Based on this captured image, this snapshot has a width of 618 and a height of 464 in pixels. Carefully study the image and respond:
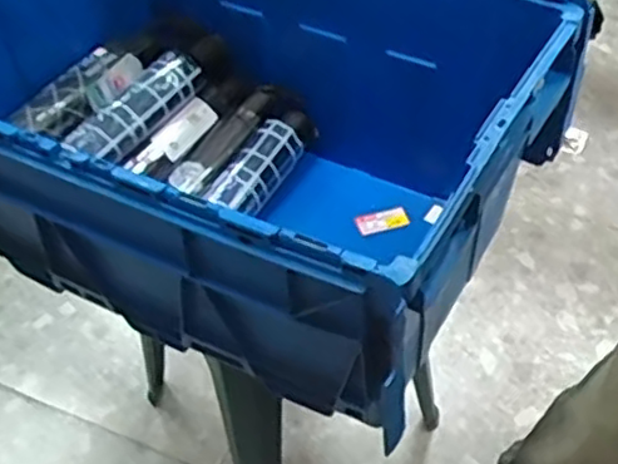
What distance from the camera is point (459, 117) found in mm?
955

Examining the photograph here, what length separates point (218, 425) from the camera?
1.251 meters

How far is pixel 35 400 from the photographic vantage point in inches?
50.04

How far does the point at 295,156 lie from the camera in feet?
3.173

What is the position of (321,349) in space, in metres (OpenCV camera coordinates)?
(0.010, 0.090, 0.580)

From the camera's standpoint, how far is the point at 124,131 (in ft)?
2.857

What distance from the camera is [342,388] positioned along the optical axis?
612 millimetres

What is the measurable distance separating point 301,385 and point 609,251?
3.346 ft

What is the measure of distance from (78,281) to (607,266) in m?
1.070

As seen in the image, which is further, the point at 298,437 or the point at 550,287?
the point at 550,287

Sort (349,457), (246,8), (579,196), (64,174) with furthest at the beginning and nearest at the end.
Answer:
1. (579,196)
2. (349,457)
3. (246,8)
4. (64,174)

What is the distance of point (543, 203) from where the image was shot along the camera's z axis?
1.569m

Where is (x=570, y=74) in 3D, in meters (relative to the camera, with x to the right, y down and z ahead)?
(0.261, -0.157, 0.745)

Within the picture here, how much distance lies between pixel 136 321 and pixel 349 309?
0.913 ft

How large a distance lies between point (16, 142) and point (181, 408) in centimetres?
74.2

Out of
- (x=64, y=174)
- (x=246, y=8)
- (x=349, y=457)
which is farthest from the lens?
(x=349, y=457)

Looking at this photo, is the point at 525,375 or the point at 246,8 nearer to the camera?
the point at 246,8

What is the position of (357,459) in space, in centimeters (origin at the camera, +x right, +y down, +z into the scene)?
(7.8, 36.3, 119.7)

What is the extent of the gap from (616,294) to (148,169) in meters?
0.934

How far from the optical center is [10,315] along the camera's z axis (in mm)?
1368

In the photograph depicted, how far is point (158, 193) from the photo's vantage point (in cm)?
57.4

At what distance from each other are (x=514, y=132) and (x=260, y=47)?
448 mm

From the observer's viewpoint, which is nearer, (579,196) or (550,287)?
(550,287)
